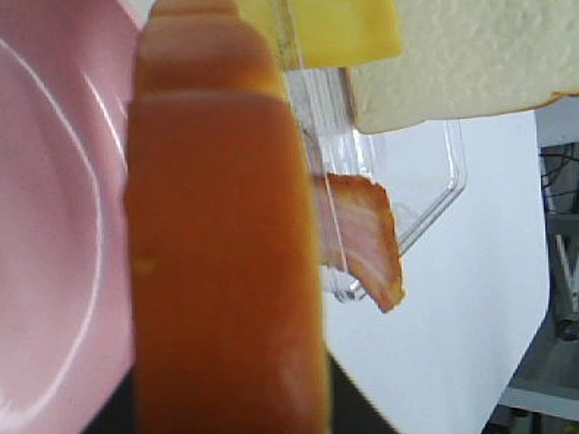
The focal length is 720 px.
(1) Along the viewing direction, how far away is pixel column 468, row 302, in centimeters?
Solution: 55.5 centimeters.
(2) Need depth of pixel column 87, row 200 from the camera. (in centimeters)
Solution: Looks like 24.3 centimeters.
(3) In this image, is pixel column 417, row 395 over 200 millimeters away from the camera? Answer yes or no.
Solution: Yes
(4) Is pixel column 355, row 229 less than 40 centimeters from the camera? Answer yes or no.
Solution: Yes
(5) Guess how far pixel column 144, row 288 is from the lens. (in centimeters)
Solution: About 6.7 centimeters.
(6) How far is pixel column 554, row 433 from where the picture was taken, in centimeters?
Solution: The camera is 314.5 centimeters from pixel column 554, row 433.
